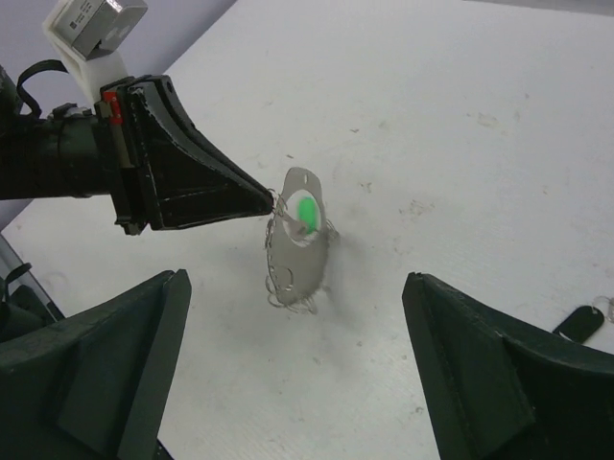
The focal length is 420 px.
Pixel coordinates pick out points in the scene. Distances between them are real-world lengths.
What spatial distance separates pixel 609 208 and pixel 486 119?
6.51 inches

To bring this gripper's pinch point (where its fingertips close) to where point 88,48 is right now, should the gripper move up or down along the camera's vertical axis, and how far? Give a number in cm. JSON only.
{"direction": "up", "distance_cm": 12.3}

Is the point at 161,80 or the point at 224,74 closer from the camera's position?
the point at 161,80

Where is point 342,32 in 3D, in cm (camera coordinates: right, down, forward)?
(5.7, -32.2, 67.3)

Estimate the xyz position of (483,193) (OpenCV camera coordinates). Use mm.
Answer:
(186, -39, 440)

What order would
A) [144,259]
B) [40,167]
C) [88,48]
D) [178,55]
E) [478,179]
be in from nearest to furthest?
[88,48], [40,167], [478,179], [144,259], [178,55]

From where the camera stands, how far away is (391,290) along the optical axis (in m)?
0.42

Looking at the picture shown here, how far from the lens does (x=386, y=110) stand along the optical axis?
0.55 meters

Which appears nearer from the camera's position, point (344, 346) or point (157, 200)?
point (157, 200)

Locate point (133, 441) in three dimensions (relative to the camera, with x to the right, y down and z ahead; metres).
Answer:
(-0.043, 0.052, 0.101)

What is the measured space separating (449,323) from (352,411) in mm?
298

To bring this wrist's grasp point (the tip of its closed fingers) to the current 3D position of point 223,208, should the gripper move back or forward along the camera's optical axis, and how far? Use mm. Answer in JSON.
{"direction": "forward", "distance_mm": 151}

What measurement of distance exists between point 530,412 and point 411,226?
1.271ft

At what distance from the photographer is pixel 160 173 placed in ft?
0.92

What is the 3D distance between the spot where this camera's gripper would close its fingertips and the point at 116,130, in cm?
17.5

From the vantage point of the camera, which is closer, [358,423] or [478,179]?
[358,423]

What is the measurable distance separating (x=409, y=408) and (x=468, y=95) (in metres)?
0.38

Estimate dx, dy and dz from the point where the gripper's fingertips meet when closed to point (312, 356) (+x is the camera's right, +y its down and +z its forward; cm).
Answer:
(0.9, 10.5, 25.9)

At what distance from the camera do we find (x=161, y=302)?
121 mm

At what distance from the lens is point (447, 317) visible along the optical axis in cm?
10.6

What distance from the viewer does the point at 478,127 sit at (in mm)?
486

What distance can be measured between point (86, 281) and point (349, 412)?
0.40 m

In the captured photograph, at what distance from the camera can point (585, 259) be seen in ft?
1.22

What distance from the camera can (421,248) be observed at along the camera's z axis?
0.43m

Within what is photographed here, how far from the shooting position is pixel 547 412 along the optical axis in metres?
0.06

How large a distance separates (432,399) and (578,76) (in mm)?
510

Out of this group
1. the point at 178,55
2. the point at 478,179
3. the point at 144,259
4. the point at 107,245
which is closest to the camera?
the point at 478,179
